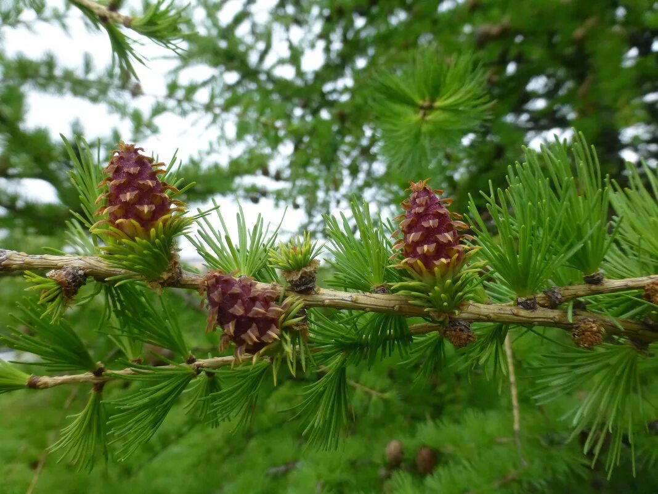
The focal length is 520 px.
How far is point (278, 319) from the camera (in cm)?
11.8
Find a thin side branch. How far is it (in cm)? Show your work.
Location: (119, 373)
Endpoints: (26, 385), (247, 357)
Size in the image = √((247 − 26)² + (385 − 357)²) = 223 px
Actual size ≈ 6.0 cm
Distance = focal length × actual size ÷ size in the image = 520 × 6.0 ÷ 223 = 14.0 cm
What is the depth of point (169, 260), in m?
0.125
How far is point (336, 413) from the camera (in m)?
0.141
